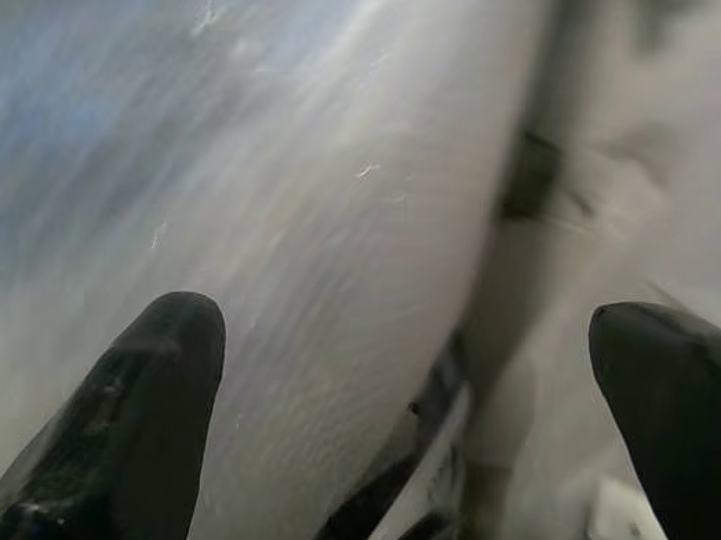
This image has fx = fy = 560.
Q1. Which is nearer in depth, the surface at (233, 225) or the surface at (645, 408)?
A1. surface at (645, 408)

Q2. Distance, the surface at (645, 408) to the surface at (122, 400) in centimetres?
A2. 7.6

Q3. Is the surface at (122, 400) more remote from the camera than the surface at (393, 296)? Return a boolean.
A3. false

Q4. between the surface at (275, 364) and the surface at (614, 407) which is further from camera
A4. surface at (275, 364)

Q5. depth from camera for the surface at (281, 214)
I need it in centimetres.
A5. 16.8

